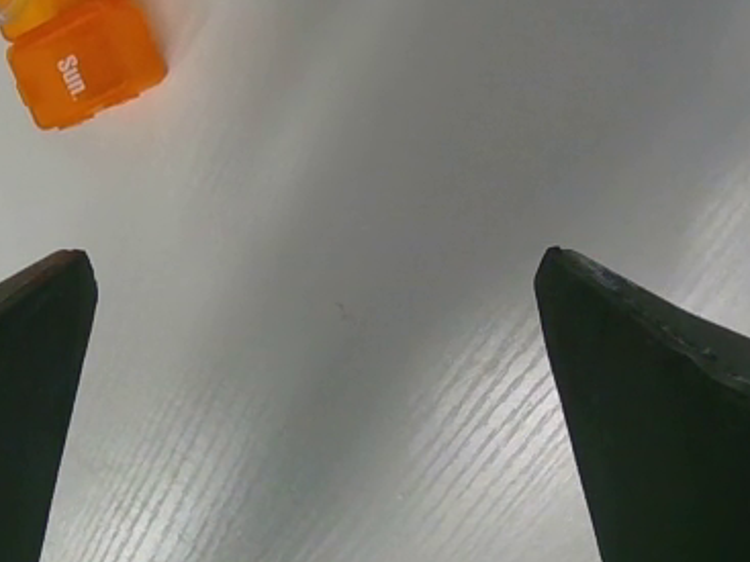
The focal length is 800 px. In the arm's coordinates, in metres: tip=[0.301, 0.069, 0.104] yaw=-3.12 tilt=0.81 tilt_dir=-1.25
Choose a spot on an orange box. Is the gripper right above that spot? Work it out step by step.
Orange box: pixel (80, 70)
Where the gripper would land: (412, 196)
Offset right in the image ≈ -0.097 m
Offset up in the image ≈ 0.037 m
Image right, in the arm's axes = (cos(yaw), sin(yaw)) = (cos(-3.12), sin(-3.12)) = (-1.000, -0.022)
Image up, in the arm's axes = (-sin(yaw), cos(yaw)) = (0.022, -1.000)
Move = offset right * image right + offset up * image up = -0.097 * (-1.000, -0.022) + 0.037 * (0.022, -1.000) = (0.098, -0.035) m
Target = tip + move = (0.301, 0.069) + (0.098, -0.035) = (0.399, 0.034) m
Length of the move = sqrt(0.098^2 + (-0.035)^2) = 0.104 m
Lined up (within 0.02 m)? 0.104 >= 0.02, so no
